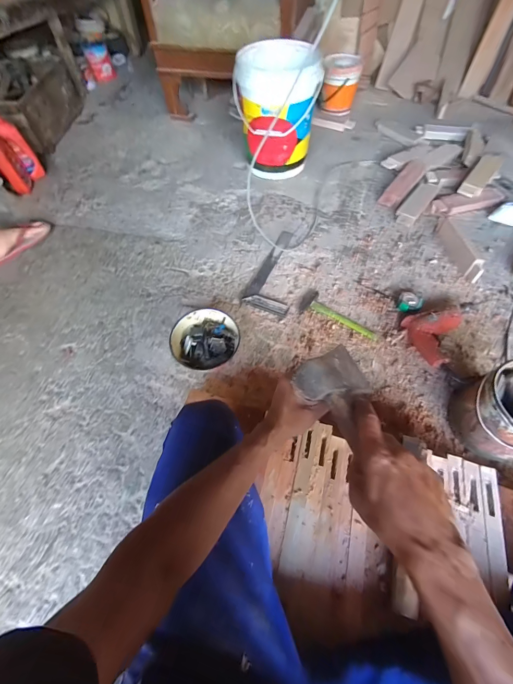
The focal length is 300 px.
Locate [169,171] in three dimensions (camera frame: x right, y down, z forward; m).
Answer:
(-0.399, -0.778, 1.365)

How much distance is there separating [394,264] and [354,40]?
5.087 ft

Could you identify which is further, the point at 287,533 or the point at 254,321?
the point at 254,321

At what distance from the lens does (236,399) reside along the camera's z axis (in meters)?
0.81

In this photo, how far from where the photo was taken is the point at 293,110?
1.08 metres

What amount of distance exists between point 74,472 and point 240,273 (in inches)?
28.75

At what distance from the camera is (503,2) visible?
4.481 feet

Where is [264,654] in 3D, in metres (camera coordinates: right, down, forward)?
(0.009, 0.361, 0.345)

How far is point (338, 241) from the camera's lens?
3.504 feet

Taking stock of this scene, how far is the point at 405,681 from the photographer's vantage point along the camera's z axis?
1.240 ft

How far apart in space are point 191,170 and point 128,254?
1.855 ft

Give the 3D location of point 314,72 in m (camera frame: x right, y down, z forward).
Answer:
(0.196, -0.917, 1.016)

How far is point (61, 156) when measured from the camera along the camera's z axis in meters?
1.43

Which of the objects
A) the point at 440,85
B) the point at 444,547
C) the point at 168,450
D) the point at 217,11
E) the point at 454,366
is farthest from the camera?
the point at 440,85

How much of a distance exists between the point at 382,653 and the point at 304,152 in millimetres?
1488

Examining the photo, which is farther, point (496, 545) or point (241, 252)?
point (241, 252)

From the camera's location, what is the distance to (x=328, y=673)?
43.2 centimetres

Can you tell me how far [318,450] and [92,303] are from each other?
828 mm

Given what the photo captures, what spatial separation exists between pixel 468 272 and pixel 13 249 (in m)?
1.55

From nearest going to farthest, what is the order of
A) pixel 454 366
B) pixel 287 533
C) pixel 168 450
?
pixel 168 450, pixel 287 533, pixel 454 366

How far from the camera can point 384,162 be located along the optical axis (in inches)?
51.32

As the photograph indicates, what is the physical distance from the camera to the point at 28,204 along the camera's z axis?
124.7 centimetres

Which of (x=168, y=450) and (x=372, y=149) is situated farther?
(x=372, y=149)
